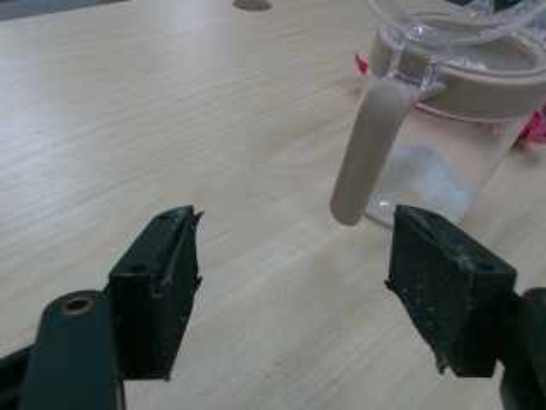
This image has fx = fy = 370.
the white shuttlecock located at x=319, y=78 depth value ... White shuttlecock not found
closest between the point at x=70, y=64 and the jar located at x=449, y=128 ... The jar located at x=449, y=128
